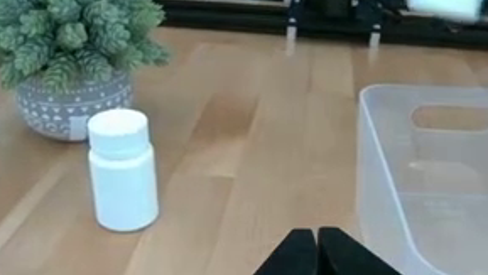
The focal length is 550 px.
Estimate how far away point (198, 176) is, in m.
0.425
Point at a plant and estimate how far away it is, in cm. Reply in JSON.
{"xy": [70, 17], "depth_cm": 39.7}
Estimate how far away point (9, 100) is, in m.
0.535
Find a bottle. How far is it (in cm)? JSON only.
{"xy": [122, 152], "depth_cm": 33.5}
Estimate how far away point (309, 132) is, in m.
0.500
